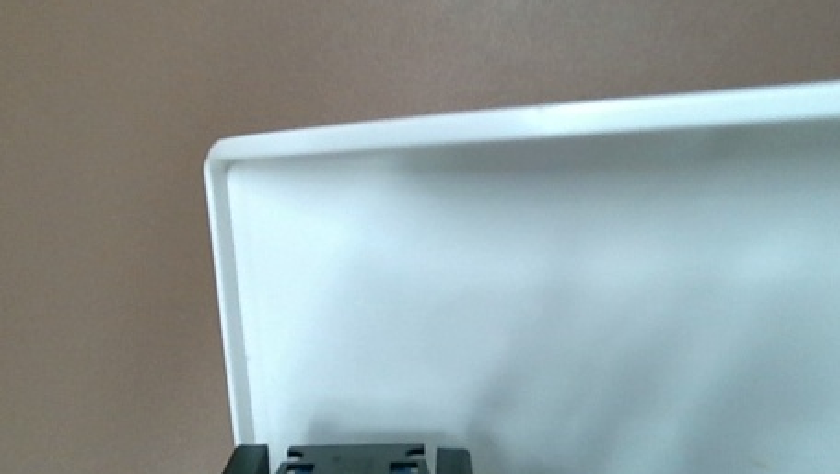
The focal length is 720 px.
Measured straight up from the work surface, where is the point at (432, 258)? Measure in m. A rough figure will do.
0.05
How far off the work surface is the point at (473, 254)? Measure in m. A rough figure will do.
0.04
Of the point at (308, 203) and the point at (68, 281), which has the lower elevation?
point at (68, 281)
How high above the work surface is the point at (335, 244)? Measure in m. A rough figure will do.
0.05
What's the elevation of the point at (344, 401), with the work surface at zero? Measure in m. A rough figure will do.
0.05
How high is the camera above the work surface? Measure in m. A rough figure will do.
0.25
